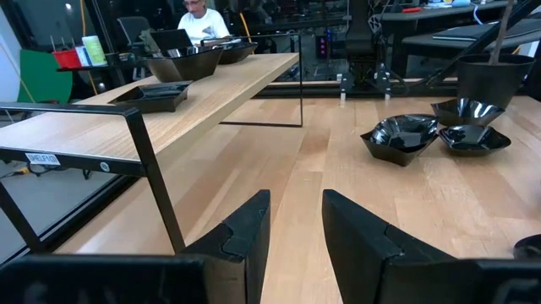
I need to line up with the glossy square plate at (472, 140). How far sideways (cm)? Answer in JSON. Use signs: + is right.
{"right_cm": 28}

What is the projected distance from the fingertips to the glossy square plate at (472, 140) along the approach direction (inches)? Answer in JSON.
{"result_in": 11}

